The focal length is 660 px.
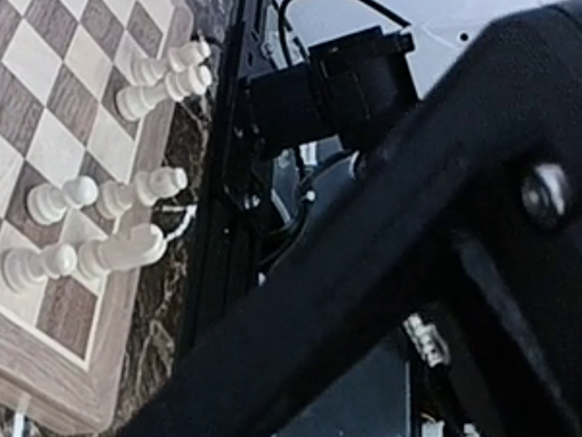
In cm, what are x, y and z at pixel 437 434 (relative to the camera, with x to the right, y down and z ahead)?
(22.1, 31.2, 92.8)

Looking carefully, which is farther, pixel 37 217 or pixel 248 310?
pixel 37 217

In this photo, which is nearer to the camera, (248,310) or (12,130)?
(248,310)

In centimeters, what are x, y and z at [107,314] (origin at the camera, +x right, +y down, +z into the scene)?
(-7.9, 4.0, 27.6)

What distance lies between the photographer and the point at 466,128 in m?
0.071

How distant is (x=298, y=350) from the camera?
6.8cm

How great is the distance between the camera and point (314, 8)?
70.3 cm

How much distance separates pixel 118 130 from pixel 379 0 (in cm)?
45.8

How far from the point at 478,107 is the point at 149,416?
4.9 cm

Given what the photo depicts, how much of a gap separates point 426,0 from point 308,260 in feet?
2.238

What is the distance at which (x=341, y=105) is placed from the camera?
0.463 m

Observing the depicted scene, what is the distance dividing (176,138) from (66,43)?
0.139 m

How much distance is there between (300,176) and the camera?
1.901ft

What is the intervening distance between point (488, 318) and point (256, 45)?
521mm

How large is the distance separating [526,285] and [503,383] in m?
0.022

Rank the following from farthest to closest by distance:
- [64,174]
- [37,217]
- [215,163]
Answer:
1. [215,163]
2. [64,174]
3. [37,217]

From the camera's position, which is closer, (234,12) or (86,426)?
(86,426)

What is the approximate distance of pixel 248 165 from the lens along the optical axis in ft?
1.618

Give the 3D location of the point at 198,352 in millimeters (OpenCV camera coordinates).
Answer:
(-10, 14, 70)

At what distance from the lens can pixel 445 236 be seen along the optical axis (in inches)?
3.04

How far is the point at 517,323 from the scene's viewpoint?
74mm

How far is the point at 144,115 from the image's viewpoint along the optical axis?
0.324 metres

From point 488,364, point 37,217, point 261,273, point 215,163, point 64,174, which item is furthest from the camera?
point 261,273
